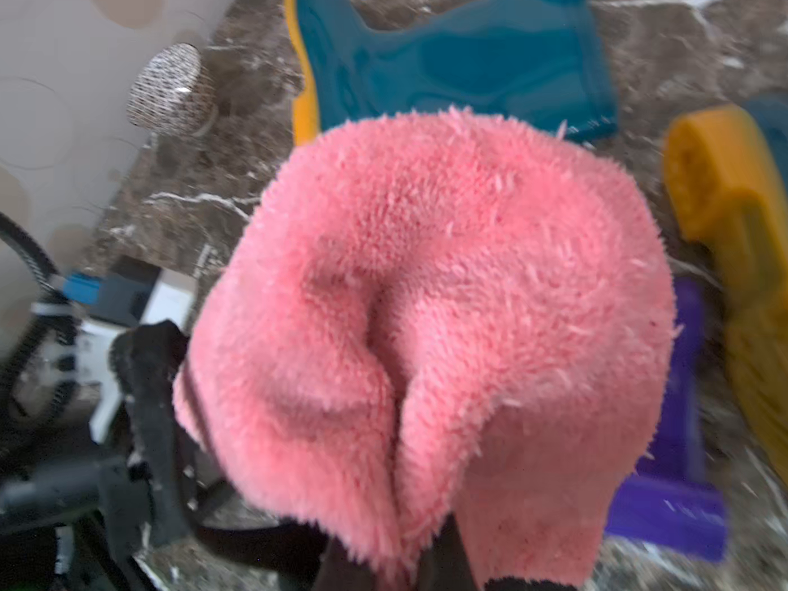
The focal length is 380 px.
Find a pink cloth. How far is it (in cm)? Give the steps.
Pixel: (442, 311)
Edge pixels: (347, 549), (536, 129)
Size in pixels = sqrt((536 - 347)^2 + (549 - 129)^2) = 461 px
Physical size: about 8.3 cm
Distance from the camera = focal length * physical size / size in pixels = 380 * 8.3 / 461 = 6.8 cm
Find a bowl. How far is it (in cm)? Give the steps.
Pixel: (171, 86)
Edge pixels: (167, 136), (182, 43)
Size in pixels = sqrt((182 - 167)^2 + (136 - 43)^2) = 94 px
Physical size: about 11.7 cm
Distance from the camera = focal length * physical size / size in pixels = 380 * 11.7 / 94 = 47.3 cm
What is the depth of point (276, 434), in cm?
7.1
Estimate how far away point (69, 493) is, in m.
0.204
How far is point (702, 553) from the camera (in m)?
0.190
